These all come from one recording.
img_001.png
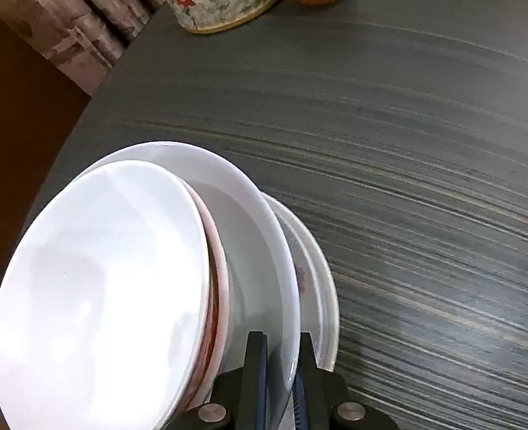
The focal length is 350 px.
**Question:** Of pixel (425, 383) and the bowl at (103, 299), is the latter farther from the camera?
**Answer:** No.

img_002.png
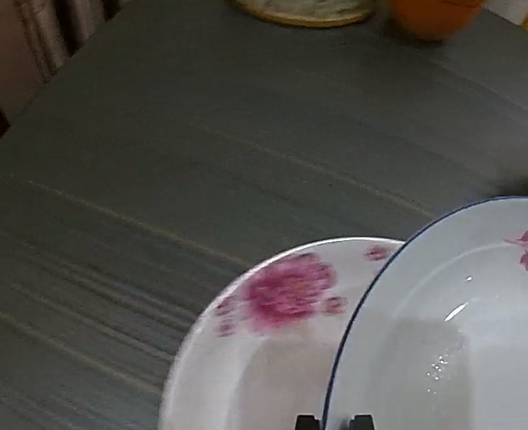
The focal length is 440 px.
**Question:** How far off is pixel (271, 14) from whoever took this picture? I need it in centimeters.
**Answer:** Approximately 32.9cm.

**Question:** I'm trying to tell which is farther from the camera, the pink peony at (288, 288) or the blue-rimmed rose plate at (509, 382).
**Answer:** The pink peony.

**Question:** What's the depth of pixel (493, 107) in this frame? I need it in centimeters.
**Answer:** Approximately 31.4cm.

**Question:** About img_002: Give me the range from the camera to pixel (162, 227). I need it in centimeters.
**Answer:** Approximately 23.7cm.

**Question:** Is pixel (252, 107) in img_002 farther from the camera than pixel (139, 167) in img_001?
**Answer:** Yes.

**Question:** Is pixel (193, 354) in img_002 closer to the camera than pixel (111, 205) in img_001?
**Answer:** No.

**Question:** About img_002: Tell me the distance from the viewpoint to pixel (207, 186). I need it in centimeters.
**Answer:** Approximately 25.2cm.

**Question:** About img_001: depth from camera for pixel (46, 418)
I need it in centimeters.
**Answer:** Approximately 10.7cm.

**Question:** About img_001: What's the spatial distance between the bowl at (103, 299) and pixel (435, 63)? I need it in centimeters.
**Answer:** Approximately 28.9cm.

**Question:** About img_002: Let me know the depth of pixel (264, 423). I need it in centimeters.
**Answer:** Approximately 18.2cm.

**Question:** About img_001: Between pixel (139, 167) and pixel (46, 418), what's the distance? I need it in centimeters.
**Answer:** Approximately 11.0cm.

